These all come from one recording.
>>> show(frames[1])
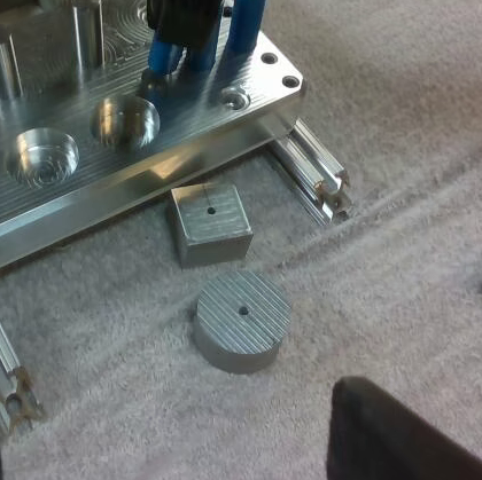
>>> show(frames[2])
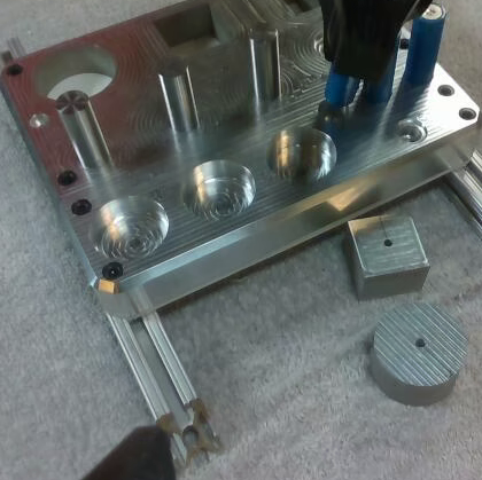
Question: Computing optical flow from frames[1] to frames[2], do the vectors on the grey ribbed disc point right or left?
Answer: right

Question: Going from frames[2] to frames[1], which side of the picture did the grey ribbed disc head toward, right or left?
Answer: left

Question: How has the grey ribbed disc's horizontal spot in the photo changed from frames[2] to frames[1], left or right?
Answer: left

